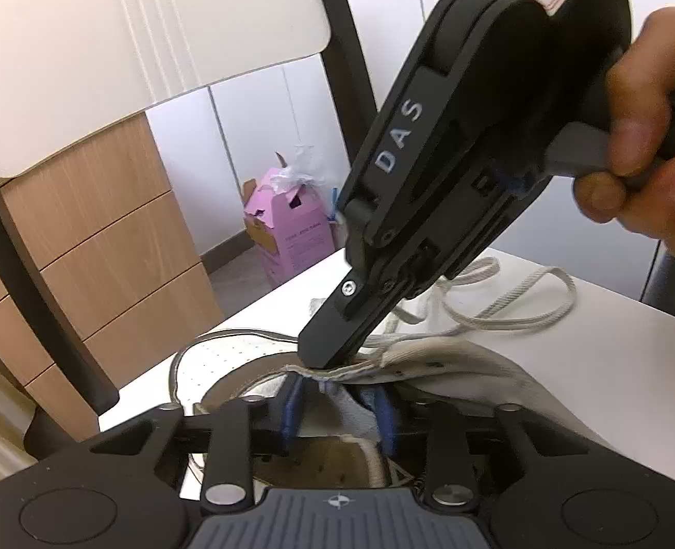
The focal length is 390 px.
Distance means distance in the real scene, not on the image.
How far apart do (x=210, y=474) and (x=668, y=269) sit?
39.9cm

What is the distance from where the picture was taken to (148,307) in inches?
23.80

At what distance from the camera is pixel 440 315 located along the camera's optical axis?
0.853 feet

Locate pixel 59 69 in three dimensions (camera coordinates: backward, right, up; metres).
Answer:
(-0.178, -0.183, 0.138)

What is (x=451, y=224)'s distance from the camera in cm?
15.0

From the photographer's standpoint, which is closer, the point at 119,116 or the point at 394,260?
the point at 394,260

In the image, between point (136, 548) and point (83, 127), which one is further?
point (83, 127)

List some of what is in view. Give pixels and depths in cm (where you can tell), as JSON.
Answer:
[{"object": "pink box", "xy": [287, 233], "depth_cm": 80.7}, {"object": "pale tongue", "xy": [343, 404]}]

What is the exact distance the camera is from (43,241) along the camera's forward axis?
17.45 inches

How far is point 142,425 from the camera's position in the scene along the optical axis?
0.264 ft

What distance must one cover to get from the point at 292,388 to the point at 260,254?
34.00 inches

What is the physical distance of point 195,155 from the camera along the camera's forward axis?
3.392ft

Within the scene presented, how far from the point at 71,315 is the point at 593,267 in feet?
2.60

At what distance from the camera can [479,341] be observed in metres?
0.23

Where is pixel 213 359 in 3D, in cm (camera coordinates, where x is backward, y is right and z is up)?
(-18.6, -6.3, -4.3)

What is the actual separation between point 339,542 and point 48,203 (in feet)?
1.92

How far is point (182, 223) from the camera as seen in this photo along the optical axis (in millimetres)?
610

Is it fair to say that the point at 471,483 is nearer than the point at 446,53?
Yes
